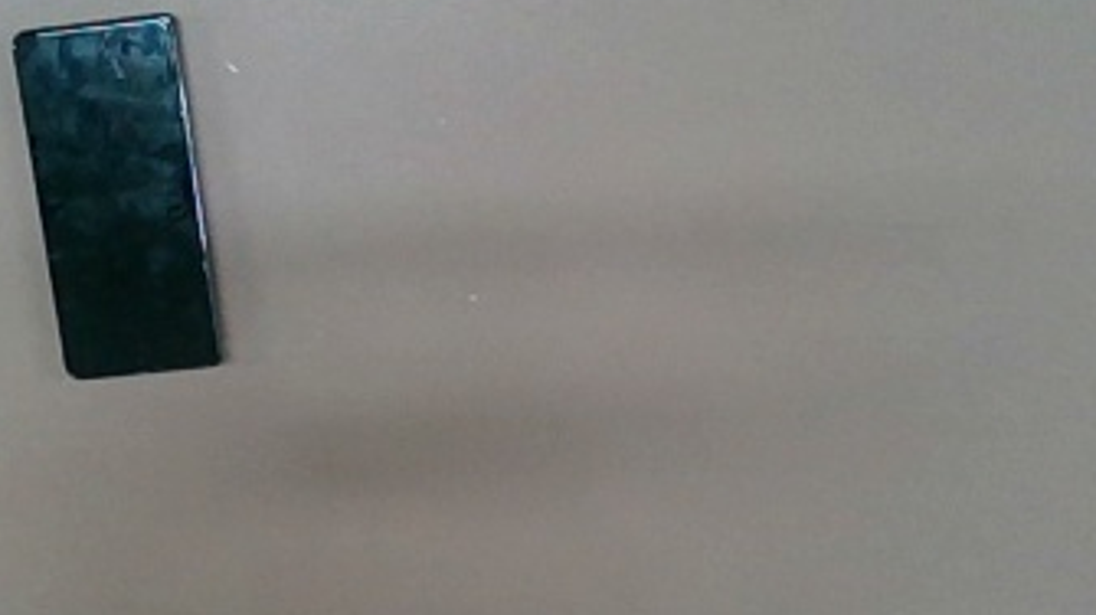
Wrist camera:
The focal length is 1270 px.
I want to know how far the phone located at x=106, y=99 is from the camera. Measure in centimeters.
55.7 cm
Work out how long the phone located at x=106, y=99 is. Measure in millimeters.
157 mm
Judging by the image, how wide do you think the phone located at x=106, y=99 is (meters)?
0.071 m
